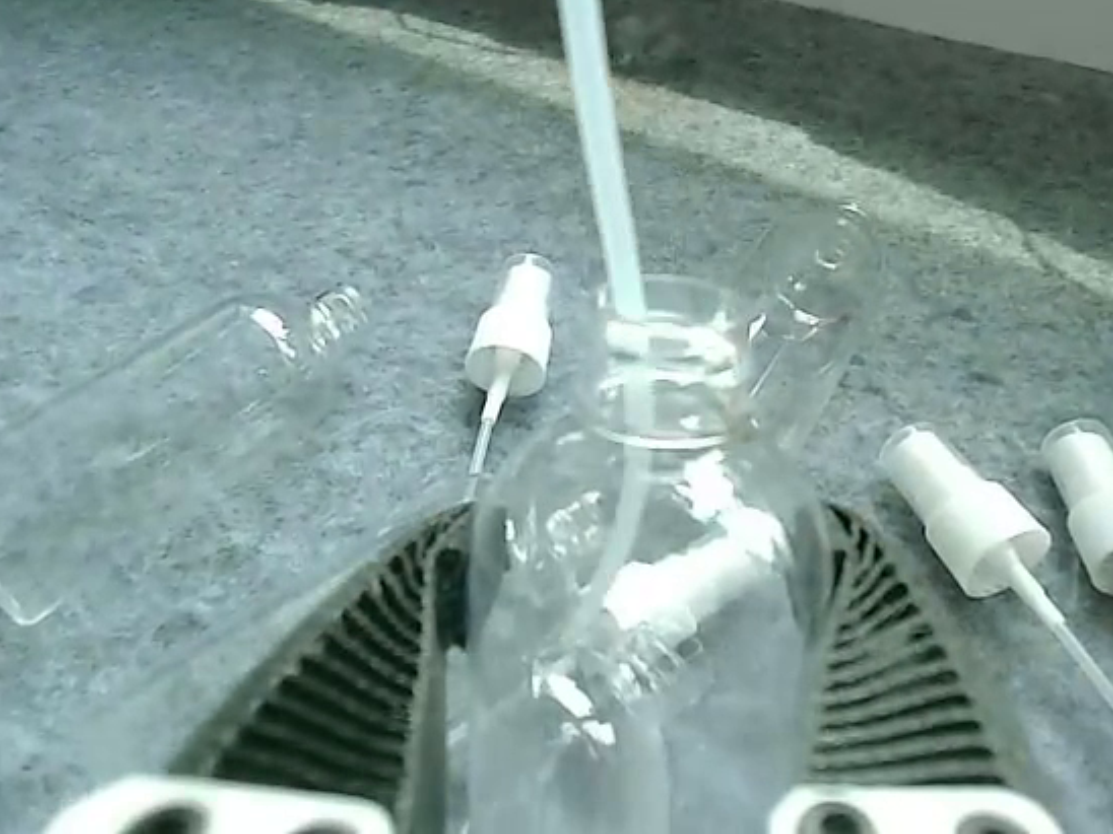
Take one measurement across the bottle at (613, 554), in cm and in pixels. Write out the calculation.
True size ≈ 4.1 cm
Endpoints: (472, 554), (825, 554)
Size in pixels = 825 - 472 = 353 px
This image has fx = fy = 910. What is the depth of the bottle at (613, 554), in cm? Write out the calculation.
Distance = focal length · true size / size in pixels = 910 · 4.1 / 353 = 10.6 cm
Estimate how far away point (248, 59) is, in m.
0.413
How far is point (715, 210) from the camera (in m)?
0.327
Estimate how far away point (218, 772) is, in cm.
7.2
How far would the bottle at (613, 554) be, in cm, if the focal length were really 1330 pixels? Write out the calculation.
Distance = focal length · true size / size in pixels = 1330 · 4.1 / 353 = 15.4 cm
